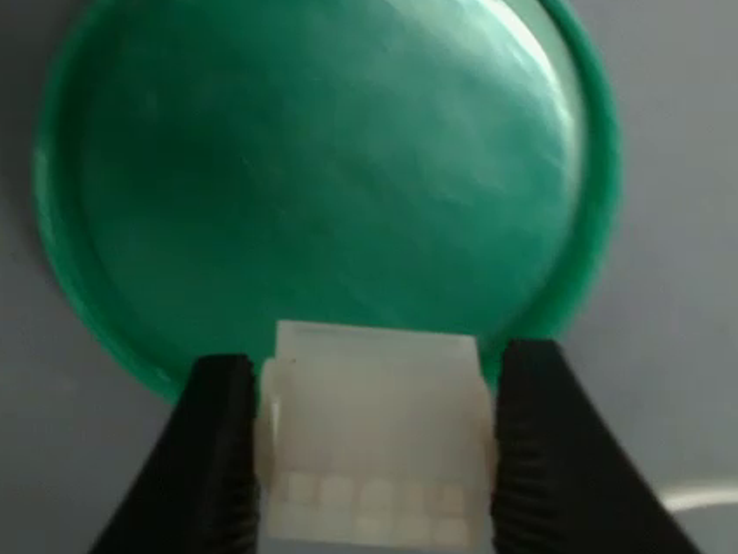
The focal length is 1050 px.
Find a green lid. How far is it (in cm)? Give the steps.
Location: (324, 141)
Edge pixels: (36, 152), (616, 127)
Size in pixels = sqrt((616 - 36)**2 + (152 - 127)**2) = 581 px
Physical size ~ 8.7 cm
Distance = focal length * physical size / size in pixels = 1050 * 8.7 / 581 = 15.7 cm
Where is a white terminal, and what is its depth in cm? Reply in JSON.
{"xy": [375, 432], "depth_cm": 11.5}
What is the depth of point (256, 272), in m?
0.167
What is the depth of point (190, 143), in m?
0.159
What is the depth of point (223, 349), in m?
0.171
